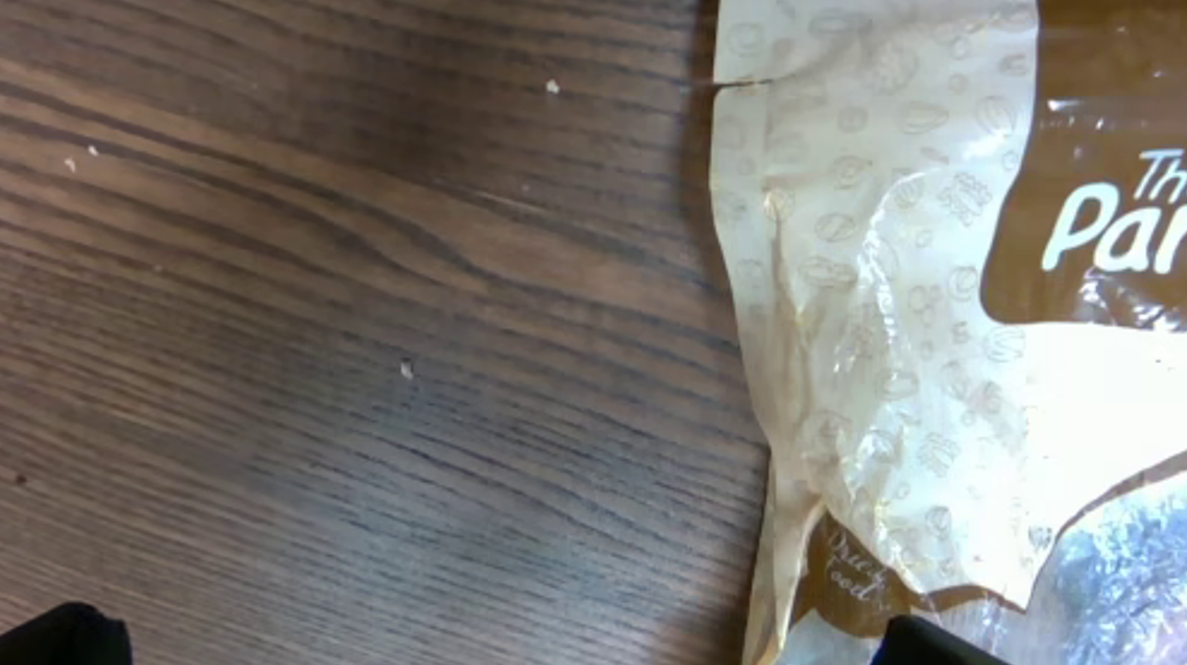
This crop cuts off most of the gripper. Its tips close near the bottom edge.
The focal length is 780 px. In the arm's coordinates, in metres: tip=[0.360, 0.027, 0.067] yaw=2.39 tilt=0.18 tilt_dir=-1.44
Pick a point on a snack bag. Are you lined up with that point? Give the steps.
Snack bag: pixel (986, 114)
Going straight down, the gripper lands at: (533, 417)
Gap right in the picture ≈ 0.066 m
Gap up in the picture ≈ 0.062 m
Picture right, in the arm's axes = (cos(yaw), sin(yaw)) = (cos(2.39), sin(2.39)) = (-0.731, 0.683)
Picture up, in the arm's axes = (-sin(yaw), cos(yaw)) = (-0.683, -0.731)
Move = gap right · picture right + gap up · picture up = 0.066 · (-0.731, 0.683) + 0.062 · (-0.683, -0.731) = (-0.091, 0.000) m
Target = tip + move = (0.360, 0.027) + (-0.091, 0.000) = (0.269, 0.027) m
Length of the move = √((-0.091)² + 0.000²) = 0.091 m
Lined up (within 0.02 m)? 0.091 ≥ 0.02, so no
